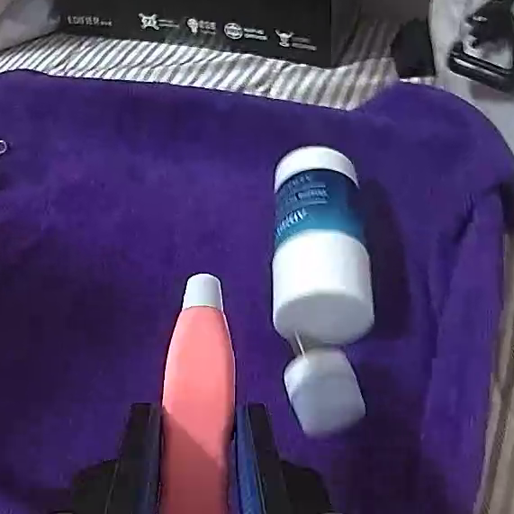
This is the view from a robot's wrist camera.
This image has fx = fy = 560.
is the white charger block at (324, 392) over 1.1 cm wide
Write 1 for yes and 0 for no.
1

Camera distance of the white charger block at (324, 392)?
17.3 cm

